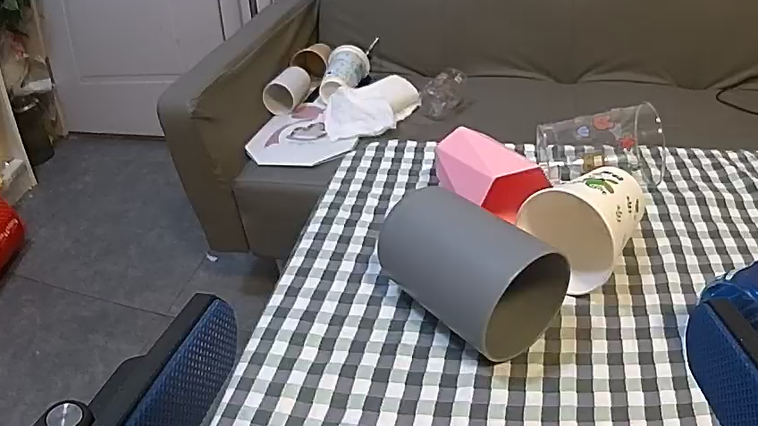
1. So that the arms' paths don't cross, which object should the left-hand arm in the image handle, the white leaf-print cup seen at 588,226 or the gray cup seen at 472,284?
The gray cup.
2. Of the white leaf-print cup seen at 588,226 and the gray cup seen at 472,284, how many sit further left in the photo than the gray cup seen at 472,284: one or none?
None.
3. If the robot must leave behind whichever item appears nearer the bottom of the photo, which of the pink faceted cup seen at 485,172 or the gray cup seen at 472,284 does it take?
The pink faceted cup.
